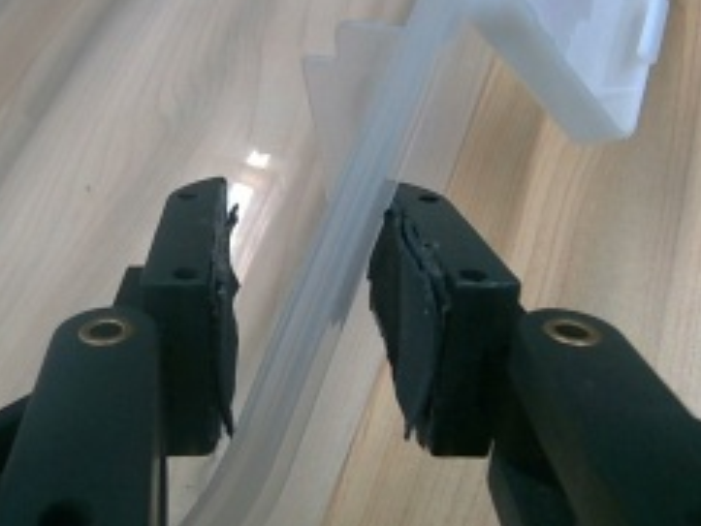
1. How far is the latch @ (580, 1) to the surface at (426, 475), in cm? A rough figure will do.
My estimate is 12 cm.
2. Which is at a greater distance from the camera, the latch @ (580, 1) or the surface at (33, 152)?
The surface at (33, 152), by depth.
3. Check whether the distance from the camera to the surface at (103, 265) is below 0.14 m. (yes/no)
no
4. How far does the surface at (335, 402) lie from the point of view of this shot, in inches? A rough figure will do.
7 in from the camera.
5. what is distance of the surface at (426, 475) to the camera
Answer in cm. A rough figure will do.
Depth: 16 cm.
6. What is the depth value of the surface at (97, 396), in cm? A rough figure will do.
It's about 6 cm away.
